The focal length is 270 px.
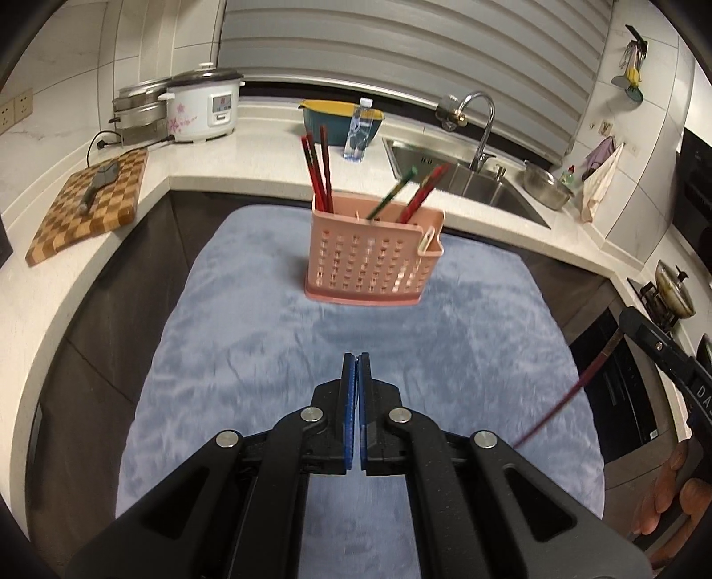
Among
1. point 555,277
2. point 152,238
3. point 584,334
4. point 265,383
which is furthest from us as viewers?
point 584,334

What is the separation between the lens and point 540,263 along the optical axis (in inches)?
28.24

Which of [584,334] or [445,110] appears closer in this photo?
[445,110]

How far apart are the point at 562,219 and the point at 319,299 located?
109.2 cm

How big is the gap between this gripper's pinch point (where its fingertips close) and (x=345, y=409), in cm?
4.6

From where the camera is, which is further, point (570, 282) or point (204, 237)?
point (570, 282)

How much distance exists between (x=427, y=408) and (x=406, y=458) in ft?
0.897

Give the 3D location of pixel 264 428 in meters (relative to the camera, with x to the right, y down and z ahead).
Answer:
(-0.099, 0.150, 0.256)

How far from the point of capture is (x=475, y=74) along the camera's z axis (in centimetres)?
77.6

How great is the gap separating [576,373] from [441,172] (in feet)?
1.447

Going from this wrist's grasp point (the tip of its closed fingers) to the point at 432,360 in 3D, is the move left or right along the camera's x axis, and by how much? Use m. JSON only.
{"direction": "right", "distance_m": 0.105}

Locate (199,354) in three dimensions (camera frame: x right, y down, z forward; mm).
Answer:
(-199, 82, 298)

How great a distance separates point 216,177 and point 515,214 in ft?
3.259

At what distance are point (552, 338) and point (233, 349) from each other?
555 millimetres

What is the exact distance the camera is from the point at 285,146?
0.693m

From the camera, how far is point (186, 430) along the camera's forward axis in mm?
227

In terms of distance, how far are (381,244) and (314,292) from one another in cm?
12.7

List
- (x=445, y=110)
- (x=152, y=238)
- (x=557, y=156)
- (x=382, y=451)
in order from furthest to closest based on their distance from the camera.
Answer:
(x=557, y=156) > (x=445, y=110) > (x=152, y=238) > (x=382, y=451)

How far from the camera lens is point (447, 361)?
361 millimetres

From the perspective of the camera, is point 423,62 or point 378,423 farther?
point 423,62

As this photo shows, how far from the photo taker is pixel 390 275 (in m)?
0.380

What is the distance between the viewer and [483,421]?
30.4 centimetres

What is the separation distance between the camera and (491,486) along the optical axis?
48mm

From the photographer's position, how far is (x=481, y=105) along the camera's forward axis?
879 millimetres

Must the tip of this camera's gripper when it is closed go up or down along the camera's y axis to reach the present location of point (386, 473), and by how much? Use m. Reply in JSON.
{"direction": "down", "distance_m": 0.019}

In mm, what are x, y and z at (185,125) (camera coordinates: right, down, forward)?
(-497, -475, 576)

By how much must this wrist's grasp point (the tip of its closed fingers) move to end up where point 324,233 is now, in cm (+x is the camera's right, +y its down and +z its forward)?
(-3.9, -10.2, 19.3)
